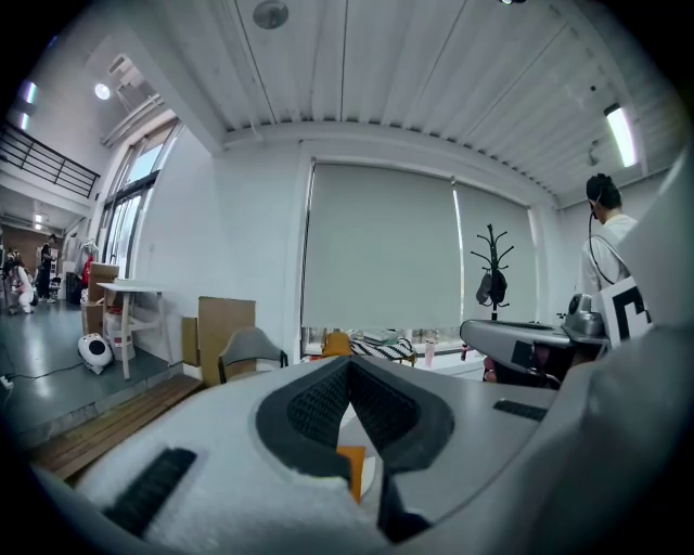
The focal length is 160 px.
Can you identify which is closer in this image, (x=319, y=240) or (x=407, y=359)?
(x=407, y=359)

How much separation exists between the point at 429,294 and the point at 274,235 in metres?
1.669

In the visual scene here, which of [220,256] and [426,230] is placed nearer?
[220,256]

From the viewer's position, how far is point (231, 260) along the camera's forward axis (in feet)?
4.521

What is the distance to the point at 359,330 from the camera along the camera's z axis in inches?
62.20

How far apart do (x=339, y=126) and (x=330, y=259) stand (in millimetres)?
1490

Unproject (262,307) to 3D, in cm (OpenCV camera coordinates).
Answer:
(-74.0, 27.3, 136.3)

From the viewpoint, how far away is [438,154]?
1.528 m

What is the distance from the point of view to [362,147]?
5.153ft

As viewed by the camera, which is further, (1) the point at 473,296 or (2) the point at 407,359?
(1) the point at 473,296

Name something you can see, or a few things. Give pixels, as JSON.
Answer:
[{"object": "cushion", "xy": [356, 468]}]

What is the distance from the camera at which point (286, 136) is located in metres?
1.408

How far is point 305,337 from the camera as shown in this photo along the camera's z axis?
1.644 m

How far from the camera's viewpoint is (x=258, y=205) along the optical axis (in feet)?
4.693

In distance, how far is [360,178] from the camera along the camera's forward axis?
5.546 ft

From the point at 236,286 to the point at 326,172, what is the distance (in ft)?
5.048

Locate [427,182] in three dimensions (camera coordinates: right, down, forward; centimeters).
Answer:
(100.9, -116.3, 173.5)

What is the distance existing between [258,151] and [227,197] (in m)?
0.656
